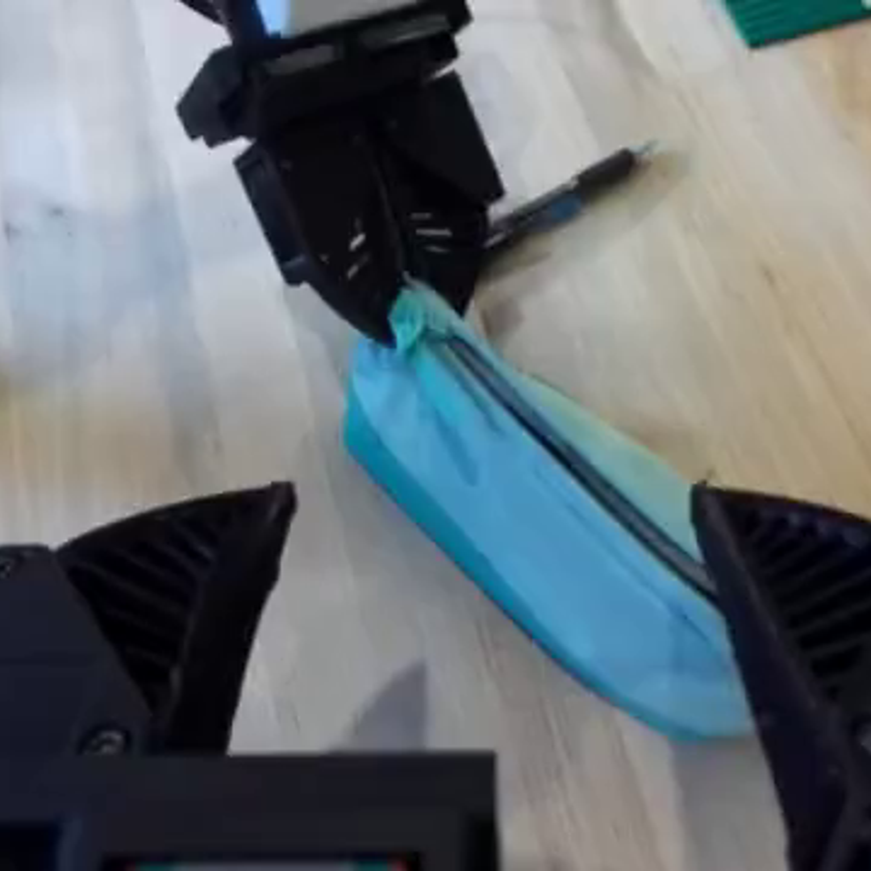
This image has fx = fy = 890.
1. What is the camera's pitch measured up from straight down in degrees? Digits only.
23
